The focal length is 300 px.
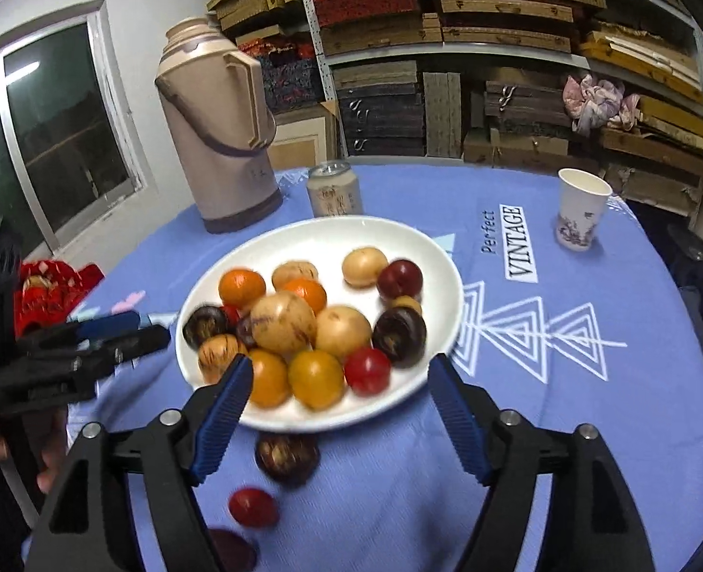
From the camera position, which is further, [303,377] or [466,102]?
[466,102]

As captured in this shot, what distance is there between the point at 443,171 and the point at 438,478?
0.494m

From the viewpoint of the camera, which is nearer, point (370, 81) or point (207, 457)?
point (207, 457)

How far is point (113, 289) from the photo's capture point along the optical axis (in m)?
0.385

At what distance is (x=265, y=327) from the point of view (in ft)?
0.606

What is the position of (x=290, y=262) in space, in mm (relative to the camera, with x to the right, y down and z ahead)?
(-58, -22, 279)

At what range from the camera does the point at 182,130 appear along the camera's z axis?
0.351 metres

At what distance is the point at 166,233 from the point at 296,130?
981 millimetres

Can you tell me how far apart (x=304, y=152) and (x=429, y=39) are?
790 mm

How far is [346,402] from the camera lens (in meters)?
0.192

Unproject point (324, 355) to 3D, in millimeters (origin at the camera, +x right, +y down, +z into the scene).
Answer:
(-17, 45, 187)

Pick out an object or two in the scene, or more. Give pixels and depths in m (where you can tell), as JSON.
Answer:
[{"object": "white plate", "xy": [325, 236], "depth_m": 0.346}, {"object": "dark purple fruit", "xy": [287, 454], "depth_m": 0.158}, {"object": "red bag", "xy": [51, 294]}, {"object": "red tomato", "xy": [253, 507], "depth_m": 0.126}]

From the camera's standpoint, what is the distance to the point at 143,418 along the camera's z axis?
0.203 meters

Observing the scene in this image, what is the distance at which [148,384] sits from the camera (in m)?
0.234

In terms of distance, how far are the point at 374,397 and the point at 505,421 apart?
0.413ft

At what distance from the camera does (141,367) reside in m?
0.253

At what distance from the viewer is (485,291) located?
0.265 metres

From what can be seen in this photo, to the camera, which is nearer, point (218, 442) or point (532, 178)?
point (218, 442)
